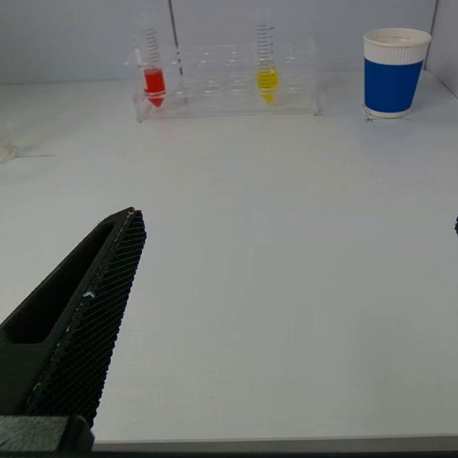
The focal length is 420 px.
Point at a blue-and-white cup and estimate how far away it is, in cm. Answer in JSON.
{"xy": [394, 45], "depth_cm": 45.6}
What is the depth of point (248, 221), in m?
0.362
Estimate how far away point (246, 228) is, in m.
0.353
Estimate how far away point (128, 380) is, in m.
0.243
